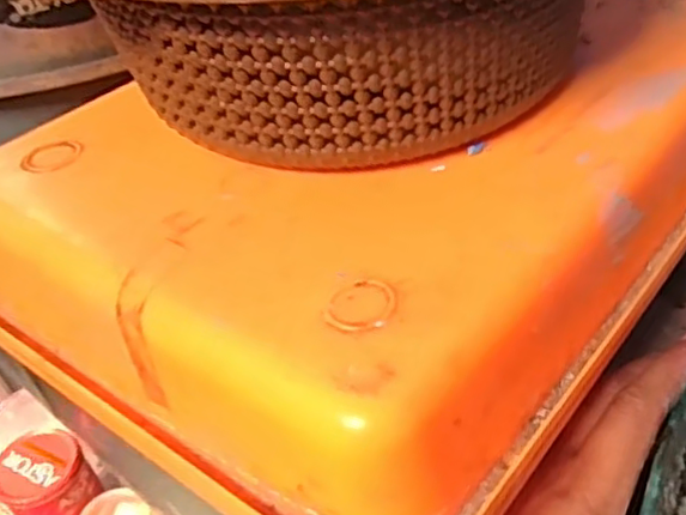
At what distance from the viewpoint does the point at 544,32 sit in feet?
0.870

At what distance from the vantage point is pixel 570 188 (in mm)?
257

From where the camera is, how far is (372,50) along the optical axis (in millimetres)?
242

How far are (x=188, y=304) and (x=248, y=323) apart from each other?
0.024 metres

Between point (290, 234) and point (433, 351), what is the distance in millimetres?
76

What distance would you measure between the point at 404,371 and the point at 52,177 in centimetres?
18.2

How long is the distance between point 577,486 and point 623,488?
0.052ft

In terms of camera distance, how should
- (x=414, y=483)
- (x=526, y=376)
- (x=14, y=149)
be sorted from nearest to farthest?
1. (x=414, y=483)
2. (x=526, y=376)
3. (x=14, y=149)

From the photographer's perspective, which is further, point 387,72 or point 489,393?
point 387,72

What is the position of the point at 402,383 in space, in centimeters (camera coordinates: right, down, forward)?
(1.7, 3.4, 20.5)

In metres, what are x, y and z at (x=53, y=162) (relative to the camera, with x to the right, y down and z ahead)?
(-0.113, -0.039, 0.328)

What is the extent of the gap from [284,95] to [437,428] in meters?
0.122

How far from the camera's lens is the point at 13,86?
377 millimetres

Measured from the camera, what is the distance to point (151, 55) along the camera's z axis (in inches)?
10.81

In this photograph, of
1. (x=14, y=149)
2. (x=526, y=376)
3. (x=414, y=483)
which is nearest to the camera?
(x=414, y=483)

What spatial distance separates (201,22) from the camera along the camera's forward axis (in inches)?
9.72

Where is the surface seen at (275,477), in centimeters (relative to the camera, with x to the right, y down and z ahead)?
(-1.7, 6.2, 22.8)

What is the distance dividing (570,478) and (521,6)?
163 millimetres

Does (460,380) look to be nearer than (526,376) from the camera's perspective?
Yes

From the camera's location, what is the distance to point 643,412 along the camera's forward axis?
25.9 cm

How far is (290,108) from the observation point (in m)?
0.264

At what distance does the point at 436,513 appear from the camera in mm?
217
